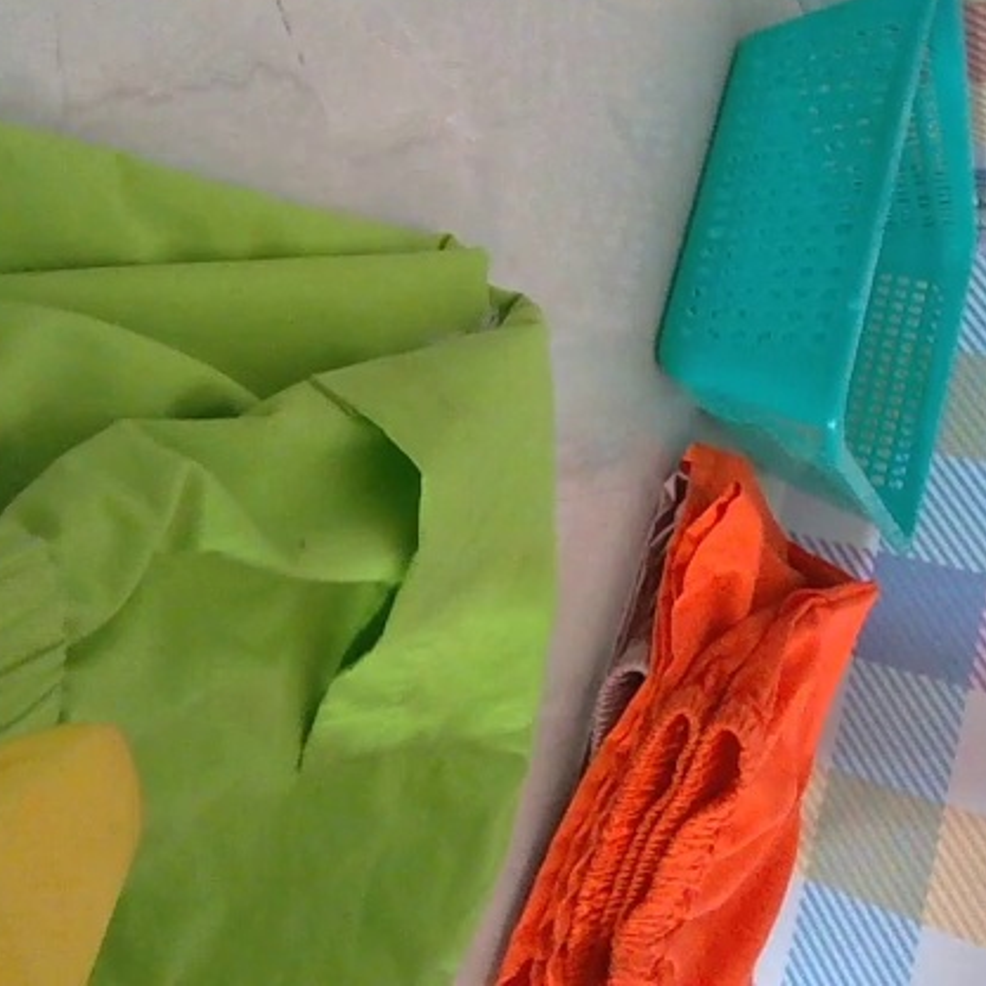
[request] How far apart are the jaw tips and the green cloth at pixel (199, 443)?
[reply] 0.113 meters
